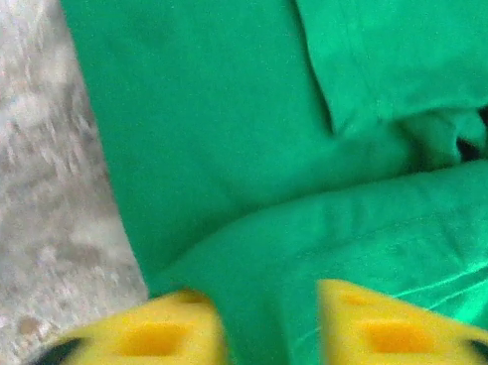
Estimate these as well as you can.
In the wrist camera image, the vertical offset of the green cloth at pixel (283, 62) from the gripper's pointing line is five centimetres up.
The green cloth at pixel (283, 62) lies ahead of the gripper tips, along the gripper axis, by five centimetres.
